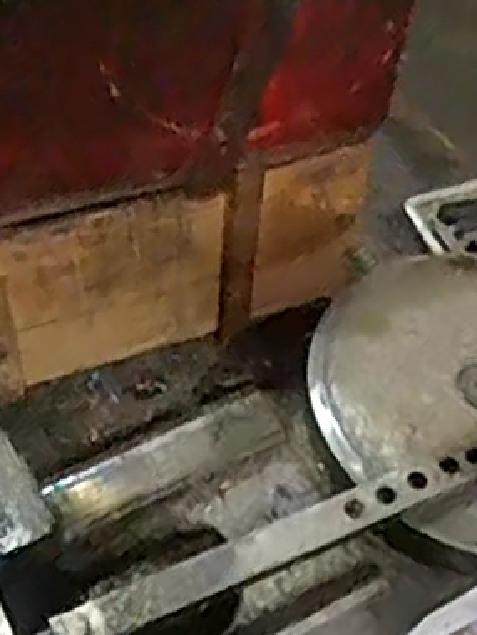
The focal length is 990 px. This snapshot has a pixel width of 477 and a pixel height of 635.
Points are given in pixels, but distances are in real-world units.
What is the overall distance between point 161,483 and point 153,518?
0.020 metres

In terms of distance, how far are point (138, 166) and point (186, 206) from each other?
0.054m

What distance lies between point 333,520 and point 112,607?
11.3 cm

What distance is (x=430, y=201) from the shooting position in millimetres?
786

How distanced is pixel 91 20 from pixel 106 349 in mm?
282

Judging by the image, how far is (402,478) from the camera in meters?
0.503

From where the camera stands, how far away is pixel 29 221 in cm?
58.3

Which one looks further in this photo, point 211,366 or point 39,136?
point 211,366

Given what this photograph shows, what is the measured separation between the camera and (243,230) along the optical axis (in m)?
0.655

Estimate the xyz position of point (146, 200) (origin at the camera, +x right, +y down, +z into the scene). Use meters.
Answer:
(-0.056, -0.072, 0.601)

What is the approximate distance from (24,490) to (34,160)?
181 mm

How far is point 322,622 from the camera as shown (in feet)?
1.576

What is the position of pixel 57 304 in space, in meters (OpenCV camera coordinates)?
(-0.118, -0.009, 0.644)

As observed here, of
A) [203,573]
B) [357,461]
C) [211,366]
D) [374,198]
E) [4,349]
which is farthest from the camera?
[374,198]

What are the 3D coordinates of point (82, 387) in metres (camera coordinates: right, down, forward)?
(-0.112, 0.050, 0.711)

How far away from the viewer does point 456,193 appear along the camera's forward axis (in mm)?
799

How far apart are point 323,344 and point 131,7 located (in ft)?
0.697

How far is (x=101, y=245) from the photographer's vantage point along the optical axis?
2.032ft

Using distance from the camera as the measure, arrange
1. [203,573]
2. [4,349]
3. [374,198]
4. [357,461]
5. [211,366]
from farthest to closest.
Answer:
[374,198] > [211,366] > [4,349] > [357,461] > [203,573]

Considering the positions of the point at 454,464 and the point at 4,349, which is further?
the point at 4,349

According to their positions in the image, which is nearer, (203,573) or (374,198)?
(203,573)

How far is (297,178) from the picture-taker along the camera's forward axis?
2.138ft

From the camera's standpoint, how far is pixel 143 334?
0.717m
